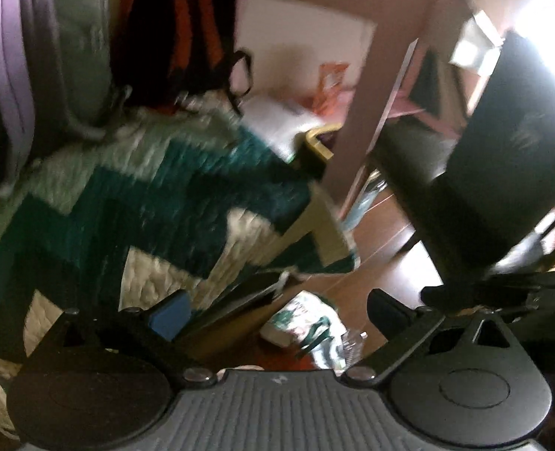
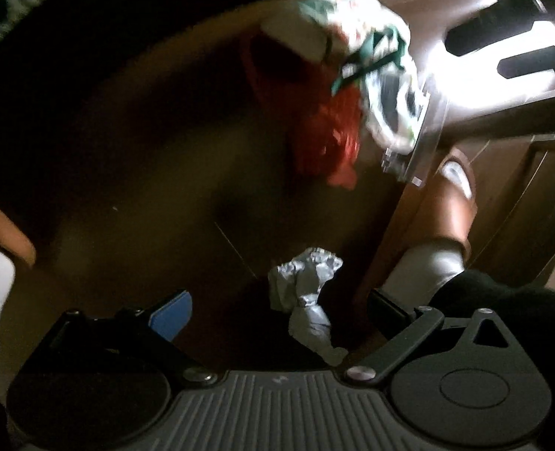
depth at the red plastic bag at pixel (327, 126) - 27.2 cm.
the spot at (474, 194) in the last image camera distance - 32.6 cm.
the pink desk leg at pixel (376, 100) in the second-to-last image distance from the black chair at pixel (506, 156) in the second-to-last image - 21.9 cm.
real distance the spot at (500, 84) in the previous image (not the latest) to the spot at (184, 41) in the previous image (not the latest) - 56.8 cm.
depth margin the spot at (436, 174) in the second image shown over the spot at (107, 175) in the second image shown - 4.7 cm.
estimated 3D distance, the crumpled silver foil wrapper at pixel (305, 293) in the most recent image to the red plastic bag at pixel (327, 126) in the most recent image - 18.4 cm.
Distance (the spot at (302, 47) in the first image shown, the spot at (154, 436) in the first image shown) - 95.8 cm.
